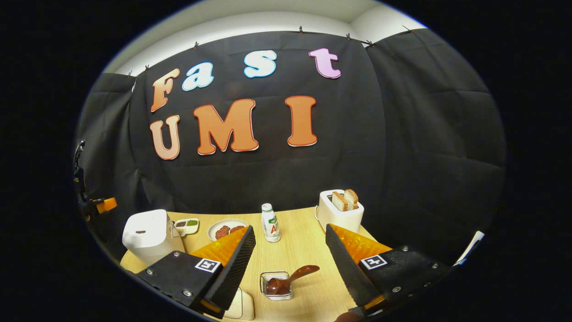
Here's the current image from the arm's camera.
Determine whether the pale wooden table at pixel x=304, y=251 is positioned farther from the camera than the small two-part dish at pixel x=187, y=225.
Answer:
No.
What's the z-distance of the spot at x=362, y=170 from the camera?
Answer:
30.6 inches.
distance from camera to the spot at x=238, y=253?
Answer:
3.4 inches.
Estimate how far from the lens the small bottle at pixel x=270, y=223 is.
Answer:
18.4 inches.
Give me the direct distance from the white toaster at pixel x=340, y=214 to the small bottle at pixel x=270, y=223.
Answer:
9.4 inches.
